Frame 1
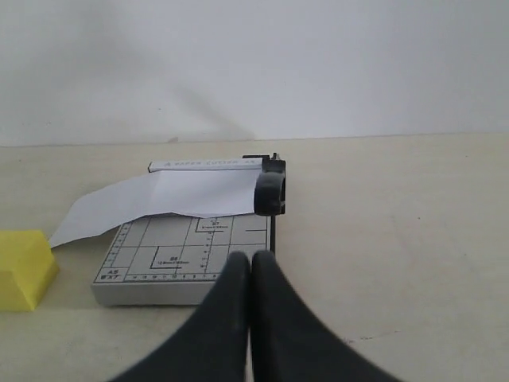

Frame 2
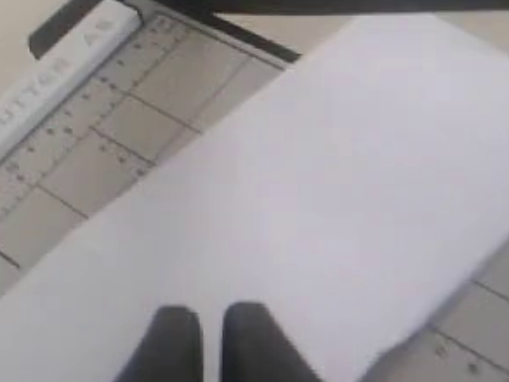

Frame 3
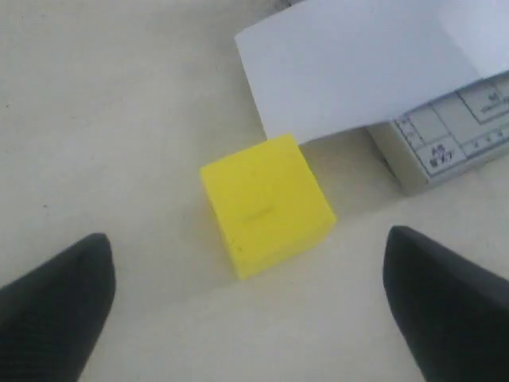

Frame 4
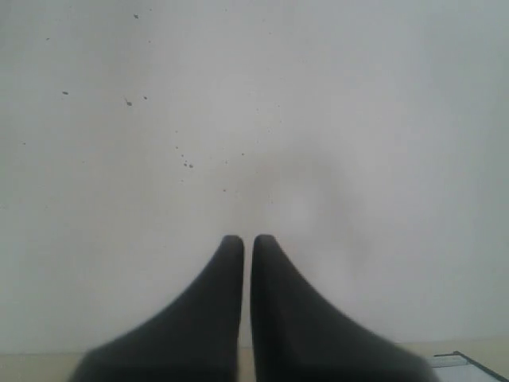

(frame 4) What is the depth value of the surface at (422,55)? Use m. 0.725 m
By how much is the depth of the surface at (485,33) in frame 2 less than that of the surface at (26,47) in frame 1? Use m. 0.288 m
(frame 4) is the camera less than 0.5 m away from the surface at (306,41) no
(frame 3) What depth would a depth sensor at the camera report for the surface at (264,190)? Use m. 0.221 m
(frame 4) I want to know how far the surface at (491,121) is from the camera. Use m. 0.775 m
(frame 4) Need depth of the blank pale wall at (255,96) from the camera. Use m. 0.670 m
